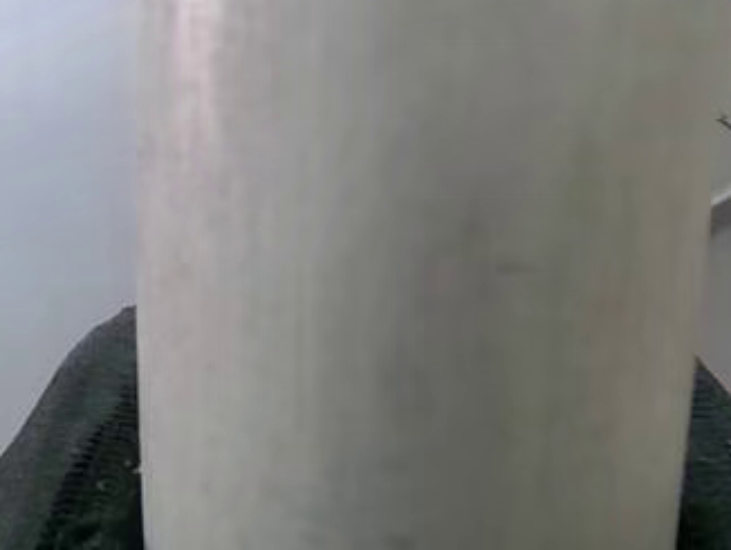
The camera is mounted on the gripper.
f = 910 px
Along the camera's viewing axis, the spot at (149, 270) is 6.1 centimeters out.
The z-distance from the camera to the spot at (458, 21) is 5.7 centimeters.
The photo places the spot at (389, 3) at a depth of 5.7 centimeters.
The spot at (81, 409) is at a depth of 6.8 centimeters.
From the spot at (429, 124) to the spot at (108, 506) it is 3.4 centimeters.
A string stretched from the spot at (81, 409) to the spot at (458, 21) would measure 4.0 centimeters.
